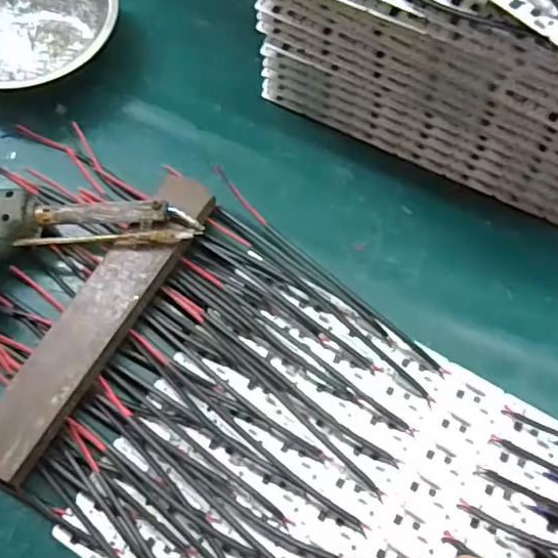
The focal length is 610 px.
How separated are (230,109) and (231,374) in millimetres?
192

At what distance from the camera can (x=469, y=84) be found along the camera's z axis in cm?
33.7

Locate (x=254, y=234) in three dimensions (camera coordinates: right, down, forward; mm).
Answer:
(-16, -28, 387)

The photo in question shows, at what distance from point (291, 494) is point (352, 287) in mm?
127

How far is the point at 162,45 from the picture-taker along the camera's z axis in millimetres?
452

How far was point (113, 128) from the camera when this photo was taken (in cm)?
41.8

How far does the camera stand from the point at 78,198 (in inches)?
15.62

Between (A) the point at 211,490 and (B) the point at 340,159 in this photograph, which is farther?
(B) the point at 340,159

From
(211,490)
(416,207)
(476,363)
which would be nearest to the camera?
(211,490)

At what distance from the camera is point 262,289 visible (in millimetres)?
375

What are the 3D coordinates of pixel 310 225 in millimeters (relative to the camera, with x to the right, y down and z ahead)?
(20, -35, 395)

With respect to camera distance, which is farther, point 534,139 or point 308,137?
point 308,137

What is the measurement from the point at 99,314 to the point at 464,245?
23.0 centimetres

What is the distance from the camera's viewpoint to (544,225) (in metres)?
0.40

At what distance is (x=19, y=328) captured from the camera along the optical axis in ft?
1.21

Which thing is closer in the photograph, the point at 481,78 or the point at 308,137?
the point at 481,78

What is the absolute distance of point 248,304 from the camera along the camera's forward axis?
371 millimetres

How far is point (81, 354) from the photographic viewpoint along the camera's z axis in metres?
0.34

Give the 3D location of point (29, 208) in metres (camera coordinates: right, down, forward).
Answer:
(-0.151, -0.043, 0.362)

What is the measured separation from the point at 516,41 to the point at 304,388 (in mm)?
212

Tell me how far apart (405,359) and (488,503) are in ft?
0.29

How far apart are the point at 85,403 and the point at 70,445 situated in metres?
0.03

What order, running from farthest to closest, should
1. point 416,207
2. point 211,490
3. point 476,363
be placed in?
point 416,207
point 476,363
point 211,490
